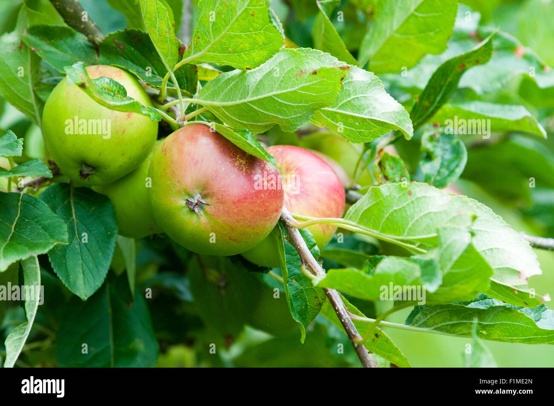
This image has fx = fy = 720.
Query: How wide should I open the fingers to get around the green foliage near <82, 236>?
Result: Around 4.0cm.
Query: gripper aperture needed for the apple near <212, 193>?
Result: Around 6.9cm.
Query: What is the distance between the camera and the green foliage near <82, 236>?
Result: Around 40.2cm.
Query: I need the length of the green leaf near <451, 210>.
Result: Around 9.7cm.
